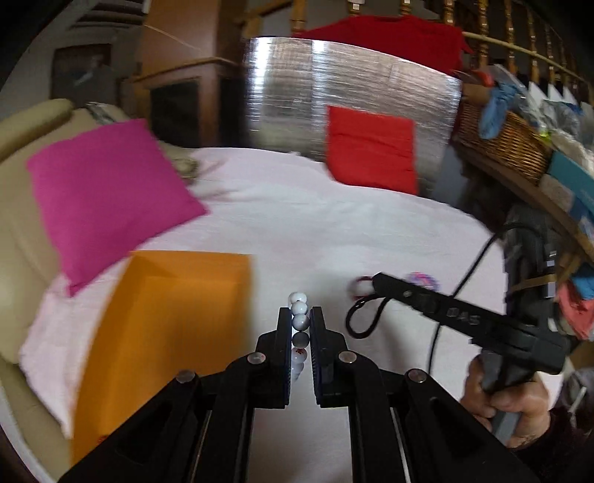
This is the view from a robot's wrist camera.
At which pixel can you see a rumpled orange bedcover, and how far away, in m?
This image doesn't seem to have a rumpled orange bedcover in it.
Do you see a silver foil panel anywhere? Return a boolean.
True
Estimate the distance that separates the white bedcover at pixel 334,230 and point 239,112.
Estimated: 0.819 m.
